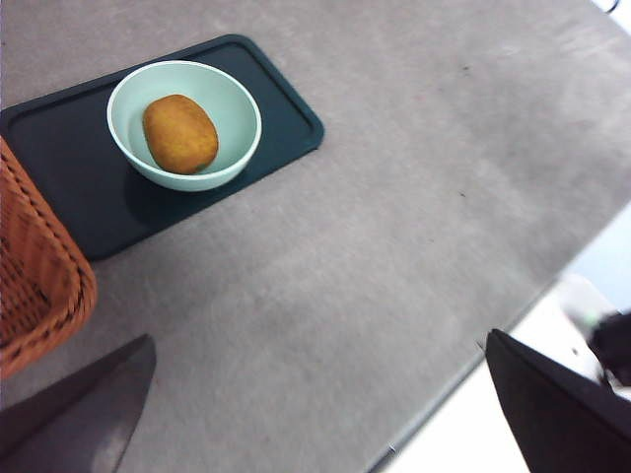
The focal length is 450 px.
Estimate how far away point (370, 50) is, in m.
0.549
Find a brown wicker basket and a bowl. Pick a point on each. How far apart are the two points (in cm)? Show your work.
Brown wicker basket: pixel (46, 276), depth ≈ 31.3 cm
Bowl: pixel (218, 93), depth ≈ 41.1 cm
Gap in the image plane ≈ 18.6 cm
Depth gap = 41.1 - 31.3 = 9.8 cm
Straight-line distance = √(gap in the image plane² + depth gap²) = √(18.6² + 9.8²) = 21.0 cm
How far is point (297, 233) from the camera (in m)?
0.414
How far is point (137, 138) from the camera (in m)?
0.391
